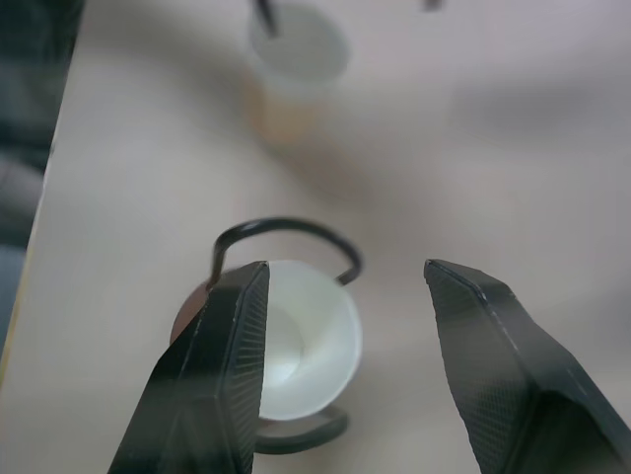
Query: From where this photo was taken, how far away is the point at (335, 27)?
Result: roughly 261 millimeters
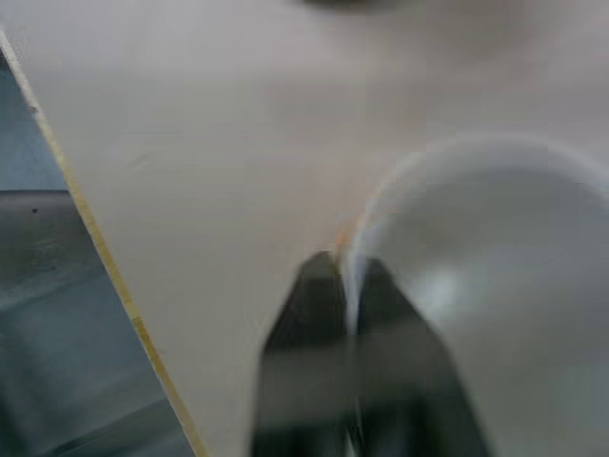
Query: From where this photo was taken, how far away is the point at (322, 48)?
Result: roughly 154 millimeters
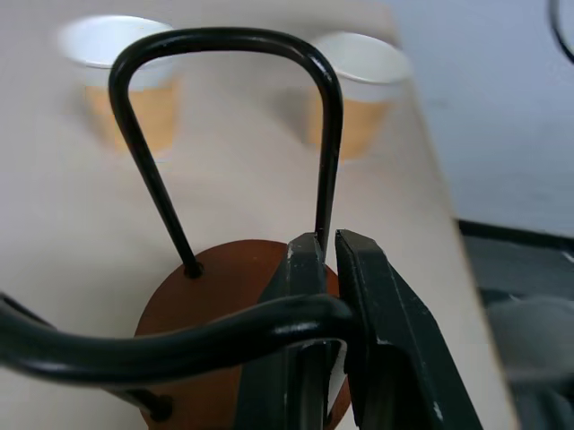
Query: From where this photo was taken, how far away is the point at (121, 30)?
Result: roughly 258 millimeters
